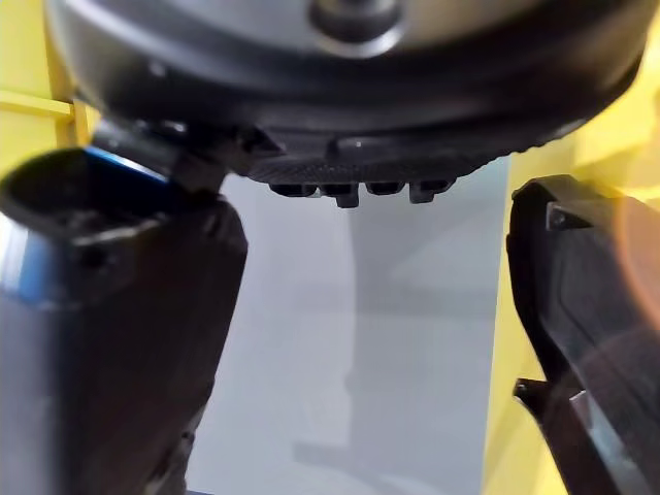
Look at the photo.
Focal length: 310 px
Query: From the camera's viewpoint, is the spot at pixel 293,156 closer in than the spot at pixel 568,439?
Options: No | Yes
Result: Yes
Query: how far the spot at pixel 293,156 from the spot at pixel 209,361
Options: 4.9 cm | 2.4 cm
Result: 4.9 cm
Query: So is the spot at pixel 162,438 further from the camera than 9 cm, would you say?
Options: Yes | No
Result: No
